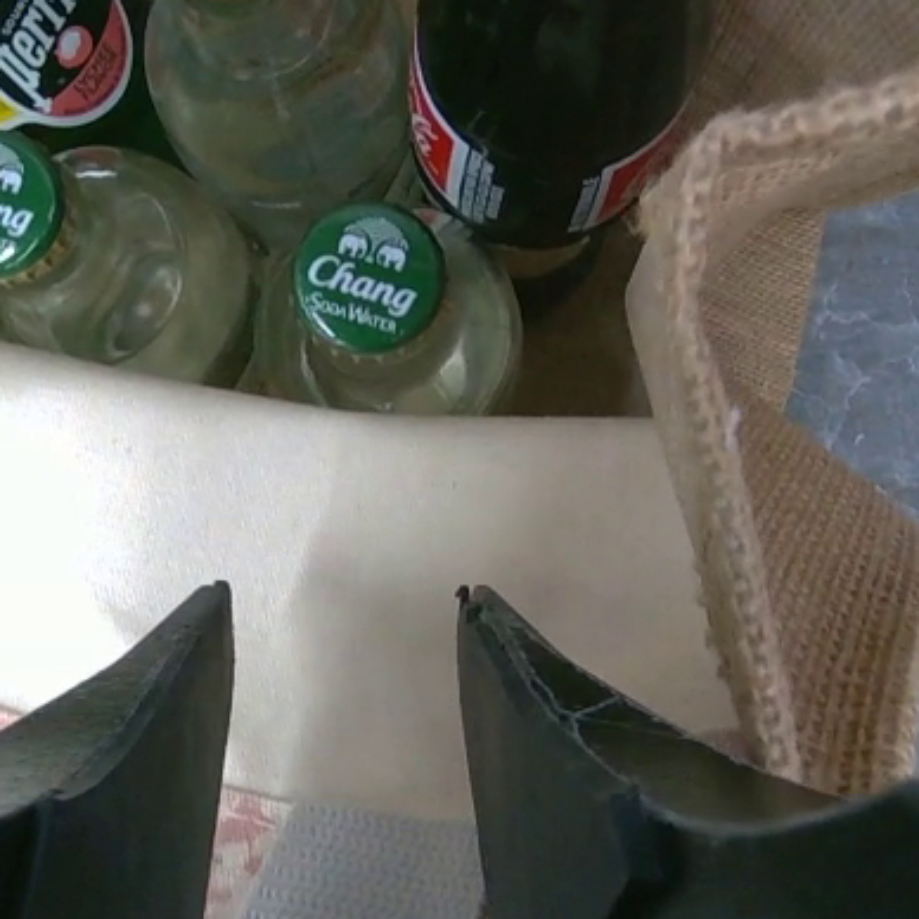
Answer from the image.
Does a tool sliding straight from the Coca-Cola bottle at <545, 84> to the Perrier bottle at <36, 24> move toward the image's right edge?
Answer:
No.
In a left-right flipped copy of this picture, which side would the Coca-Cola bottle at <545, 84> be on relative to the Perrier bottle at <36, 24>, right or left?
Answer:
Left.
